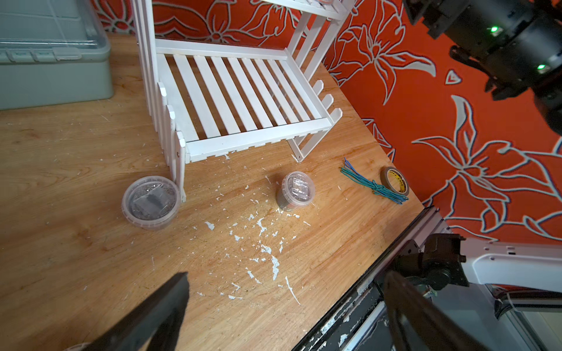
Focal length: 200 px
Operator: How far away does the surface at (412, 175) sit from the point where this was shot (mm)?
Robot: The surface at (412, 175) sits about 710mm away.
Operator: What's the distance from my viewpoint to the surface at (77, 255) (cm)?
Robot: Somewhere near 26.5cm.
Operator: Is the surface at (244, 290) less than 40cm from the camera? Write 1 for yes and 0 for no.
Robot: 1
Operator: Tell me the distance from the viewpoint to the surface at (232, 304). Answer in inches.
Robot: It's roughly 12.3in from the lens.
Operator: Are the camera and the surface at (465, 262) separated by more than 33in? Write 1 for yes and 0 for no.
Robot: 0
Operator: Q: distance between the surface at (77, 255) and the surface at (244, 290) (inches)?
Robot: Estimated: 9.3in.
